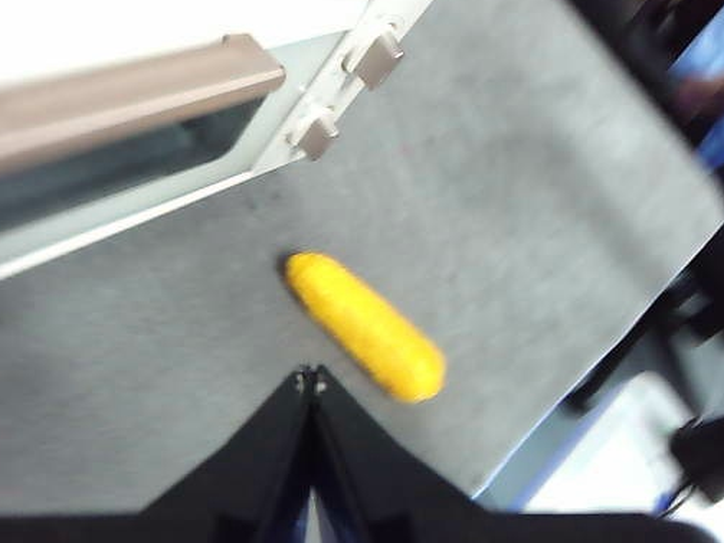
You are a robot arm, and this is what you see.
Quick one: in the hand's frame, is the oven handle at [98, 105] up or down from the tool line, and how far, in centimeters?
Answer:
4.1 up
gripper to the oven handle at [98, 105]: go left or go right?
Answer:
left
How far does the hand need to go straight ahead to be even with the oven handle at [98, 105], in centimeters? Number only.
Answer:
11.8
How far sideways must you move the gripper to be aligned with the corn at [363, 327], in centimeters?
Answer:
3.5 right
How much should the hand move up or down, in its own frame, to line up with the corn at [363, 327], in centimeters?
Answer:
12.9 down
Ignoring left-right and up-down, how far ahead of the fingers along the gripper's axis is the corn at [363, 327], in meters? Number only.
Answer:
0.292
